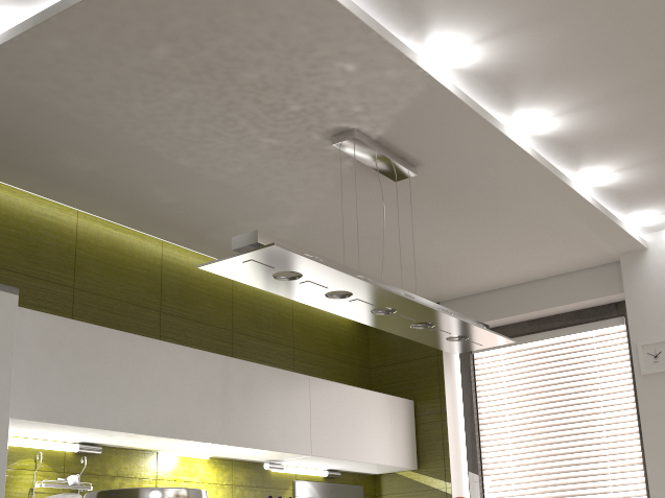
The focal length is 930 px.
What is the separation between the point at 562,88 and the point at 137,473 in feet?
8.42

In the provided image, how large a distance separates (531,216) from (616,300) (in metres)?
1.11

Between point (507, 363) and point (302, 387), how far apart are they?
4.85 ft

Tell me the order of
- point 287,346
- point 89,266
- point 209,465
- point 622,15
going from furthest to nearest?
point 287,346 → point 209,465 → point 89,266 → point 622,15

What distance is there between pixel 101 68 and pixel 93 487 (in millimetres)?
1913

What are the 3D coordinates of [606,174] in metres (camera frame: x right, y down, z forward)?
(1.29, -0.35, 4.29)

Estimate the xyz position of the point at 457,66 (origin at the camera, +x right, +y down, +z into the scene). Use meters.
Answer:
(0.46, -0.66, 3.37)

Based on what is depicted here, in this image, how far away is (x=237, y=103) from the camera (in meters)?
3.43

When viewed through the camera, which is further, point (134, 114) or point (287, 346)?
point (287, 346)

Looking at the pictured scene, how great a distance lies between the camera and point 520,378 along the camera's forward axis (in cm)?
562

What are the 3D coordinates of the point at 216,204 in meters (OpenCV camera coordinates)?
(-0.52, -0.20, 4.30)

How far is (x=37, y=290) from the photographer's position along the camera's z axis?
163 inches

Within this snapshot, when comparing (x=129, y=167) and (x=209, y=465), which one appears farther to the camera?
(x=209, y=465)

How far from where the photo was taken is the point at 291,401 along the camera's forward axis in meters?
4.83

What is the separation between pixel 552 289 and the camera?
17.8ft

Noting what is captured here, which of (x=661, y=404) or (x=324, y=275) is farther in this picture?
(x=661, y=404)

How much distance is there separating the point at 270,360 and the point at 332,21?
107 inches

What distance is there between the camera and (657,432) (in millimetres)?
4721

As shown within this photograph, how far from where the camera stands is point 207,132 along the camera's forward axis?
143 inches

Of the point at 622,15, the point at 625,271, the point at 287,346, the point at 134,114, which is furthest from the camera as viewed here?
the point at 287,346

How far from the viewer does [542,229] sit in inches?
185

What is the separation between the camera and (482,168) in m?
3.99

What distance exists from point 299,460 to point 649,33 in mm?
2939
